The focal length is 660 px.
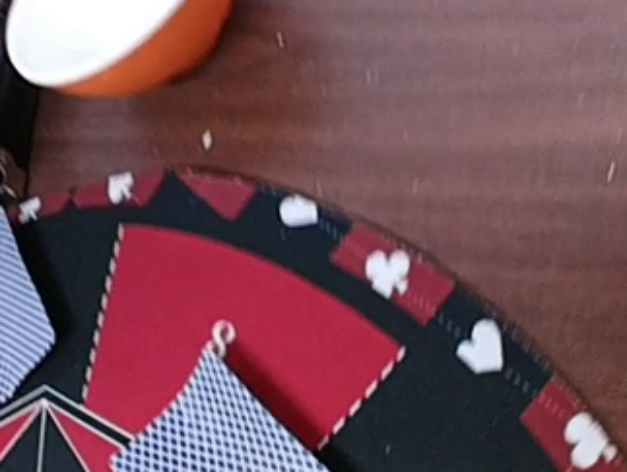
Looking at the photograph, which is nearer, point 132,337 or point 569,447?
point 569,447

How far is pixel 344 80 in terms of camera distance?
25.3 cm

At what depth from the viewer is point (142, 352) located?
24.4 cm

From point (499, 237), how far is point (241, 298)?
9.2 centimetres

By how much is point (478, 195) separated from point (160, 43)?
0.424ft

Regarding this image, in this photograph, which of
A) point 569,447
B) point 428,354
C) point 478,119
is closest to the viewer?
point 569,447

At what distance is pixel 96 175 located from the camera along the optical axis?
293 millimetres

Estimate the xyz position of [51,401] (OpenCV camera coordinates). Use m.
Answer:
(-0.108, 0.070, 0.254)

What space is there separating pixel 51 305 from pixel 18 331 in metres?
0.020

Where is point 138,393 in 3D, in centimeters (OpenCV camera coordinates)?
(-6.5, 6.0, 23.8)

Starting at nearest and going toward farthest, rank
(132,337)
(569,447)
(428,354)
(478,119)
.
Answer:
(569,447) < (428,354) < (478,119) < (132,337)

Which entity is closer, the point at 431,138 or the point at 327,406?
the point at 327,406

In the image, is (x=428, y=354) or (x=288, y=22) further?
(x=288, y=22)

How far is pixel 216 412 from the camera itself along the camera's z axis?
0.723 feet

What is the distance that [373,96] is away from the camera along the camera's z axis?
0.800 feet

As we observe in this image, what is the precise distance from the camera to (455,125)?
226 mm

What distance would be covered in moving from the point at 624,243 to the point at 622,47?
0.072m

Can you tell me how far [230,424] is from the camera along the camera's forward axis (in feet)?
0.709

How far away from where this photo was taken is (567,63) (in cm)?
21.4

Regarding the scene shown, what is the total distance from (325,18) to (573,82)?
110 millimetres

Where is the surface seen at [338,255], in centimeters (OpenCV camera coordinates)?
(0.9, 0.7, 22.4)

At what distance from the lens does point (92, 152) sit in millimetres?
301

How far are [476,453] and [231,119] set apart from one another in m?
0.164
